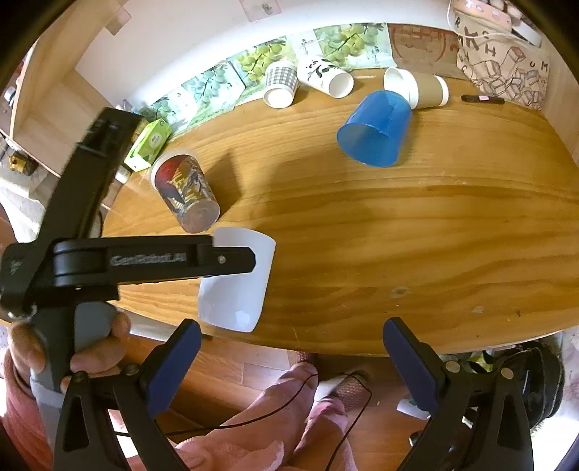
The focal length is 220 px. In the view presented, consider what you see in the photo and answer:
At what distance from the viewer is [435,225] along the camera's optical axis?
187 mm

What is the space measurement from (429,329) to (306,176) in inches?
8.34

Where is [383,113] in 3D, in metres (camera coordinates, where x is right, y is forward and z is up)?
(0.094, 0.186, 0.146)

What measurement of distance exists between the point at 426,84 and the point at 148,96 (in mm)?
671

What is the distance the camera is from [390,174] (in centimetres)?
22.2

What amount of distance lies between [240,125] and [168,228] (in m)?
0.23

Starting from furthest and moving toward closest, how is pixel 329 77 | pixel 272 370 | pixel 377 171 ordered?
pixel 272 370, pixel 329 77, pixel 377 171

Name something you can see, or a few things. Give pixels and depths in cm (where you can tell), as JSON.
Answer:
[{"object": "printed bag", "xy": [503, 69]}, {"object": "green box", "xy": [148, 145], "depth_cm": 41.8}]

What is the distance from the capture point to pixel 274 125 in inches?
12.59

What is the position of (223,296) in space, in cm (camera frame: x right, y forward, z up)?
(-5.4, 16.9, -3.3)

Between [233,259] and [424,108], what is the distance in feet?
1.10

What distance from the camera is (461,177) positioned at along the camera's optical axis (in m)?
0.19

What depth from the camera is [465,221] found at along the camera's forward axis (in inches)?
6.92

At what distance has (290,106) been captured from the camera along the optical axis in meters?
0.33

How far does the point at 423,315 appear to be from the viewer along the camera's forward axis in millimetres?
166

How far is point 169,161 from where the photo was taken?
0.25 m

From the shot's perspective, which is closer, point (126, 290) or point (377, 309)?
point (377, 309)

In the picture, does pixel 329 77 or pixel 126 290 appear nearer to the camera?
pixel 329 77
